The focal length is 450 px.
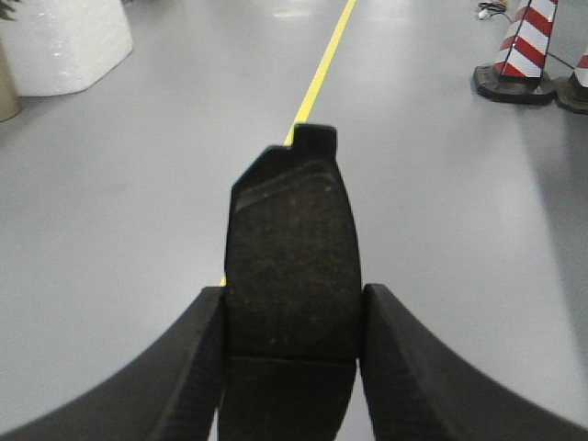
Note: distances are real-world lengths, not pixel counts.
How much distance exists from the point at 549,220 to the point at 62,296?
1.652m

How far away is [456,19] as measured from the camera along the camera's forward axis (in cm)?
327.6

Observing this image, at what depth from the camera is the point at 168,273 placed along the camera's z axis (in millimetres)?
1452

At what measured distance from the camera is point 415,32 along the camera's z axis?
10.128ft

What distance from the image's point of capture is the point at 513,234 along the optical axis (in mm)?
1589

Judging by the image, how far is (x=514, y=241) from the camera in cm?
156.6

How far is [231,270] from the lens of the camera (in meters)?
0.128

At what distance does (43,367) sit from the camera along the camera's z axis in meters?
1.210

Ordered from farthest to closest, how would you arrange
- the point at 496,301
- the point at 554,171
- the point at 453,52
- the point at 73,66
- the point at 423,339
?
the point at 453,52 → the point at 73,66 → the point at 554,171 → the point at 496,301 → the point at 423,339

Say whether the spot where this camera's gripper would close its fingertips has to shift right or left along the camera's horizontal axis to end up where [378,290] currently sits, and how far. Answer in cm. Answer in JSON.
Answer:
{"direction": "right", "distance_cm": 2.2}

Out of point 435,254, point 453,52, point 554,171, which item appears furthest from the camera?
point 453,52

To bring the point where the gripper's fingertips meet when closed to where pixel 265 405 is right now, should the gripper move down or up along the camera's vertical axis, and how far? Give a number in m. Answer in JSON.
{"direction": "down", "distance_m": 0.029}

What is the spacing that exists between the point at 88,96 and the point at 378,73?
1.578m

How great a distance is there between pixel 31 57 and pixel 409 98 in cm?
190.2

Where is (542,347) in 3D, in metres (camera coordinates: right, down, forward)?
(0.681, 0.388, 1.252)

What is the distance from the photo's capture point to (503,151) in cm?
198.6

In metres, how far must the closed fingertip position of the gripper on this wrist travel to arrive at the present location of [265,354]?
0.016

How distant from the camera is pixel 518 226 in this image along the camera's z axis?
5.320 ft

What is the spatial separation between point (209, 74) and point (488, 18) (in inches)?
82.06

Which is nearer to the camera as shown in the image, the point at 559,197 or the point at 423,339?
the point at 423,339

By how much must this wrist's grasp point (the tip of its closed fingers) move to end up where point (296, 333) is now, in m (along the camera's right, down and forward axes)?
(0.001, 0.006, 0.007)

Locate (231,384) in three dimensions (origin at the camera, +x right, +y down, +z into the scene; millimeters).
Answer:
(-17, 51, 130)

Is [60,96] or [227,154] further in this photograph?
[60,96]

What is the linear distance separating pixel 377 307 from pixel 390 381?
0.053 feet

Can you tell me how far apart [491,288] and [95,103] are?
6.662 feet

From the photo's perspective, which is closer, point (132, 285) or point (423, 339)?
point (423, 339)

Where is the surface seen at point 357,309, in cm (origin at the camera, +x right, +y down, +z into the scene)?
(1.8, 2.9, 12.9)
